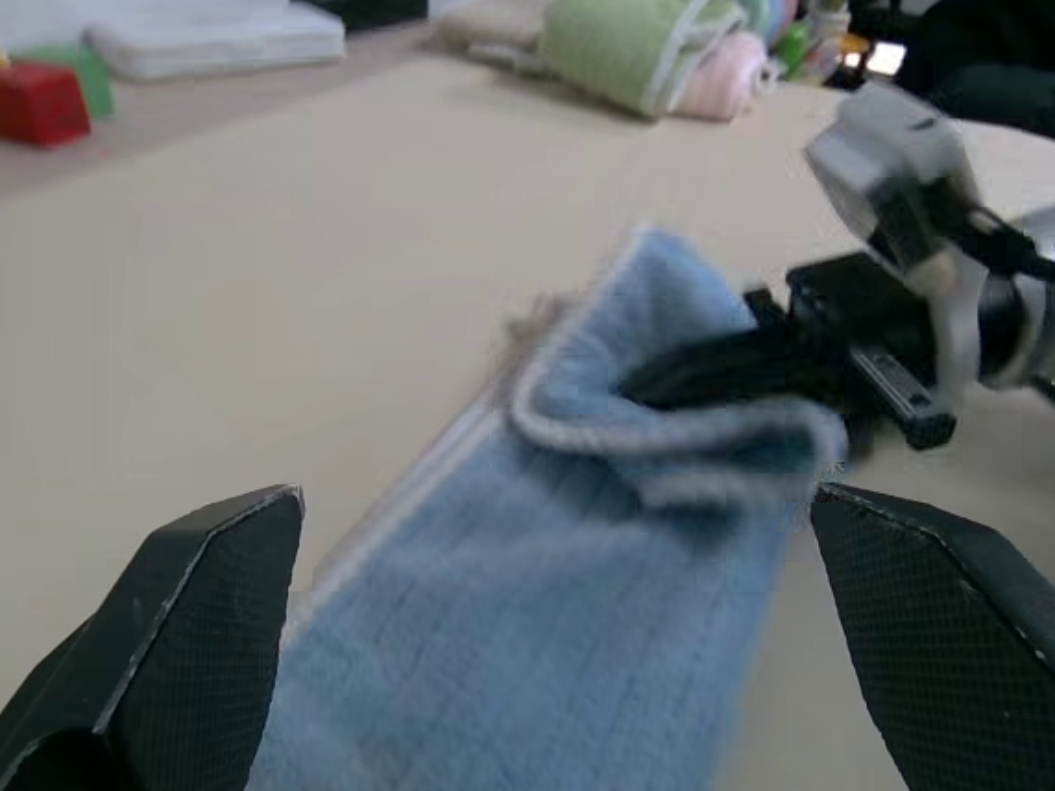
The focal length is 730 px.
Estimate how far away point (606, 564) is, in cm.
20.4
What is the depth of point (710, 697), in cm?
18.2
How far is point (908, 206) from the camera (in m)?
0.21
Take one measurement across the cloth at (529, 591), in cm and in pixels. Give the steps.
True span ≈ 11.2 cm
Endpoints: (362, 530), (743, 671)
Span in the image = √((743 − 362)² + (671 − 530)²) = 406 px
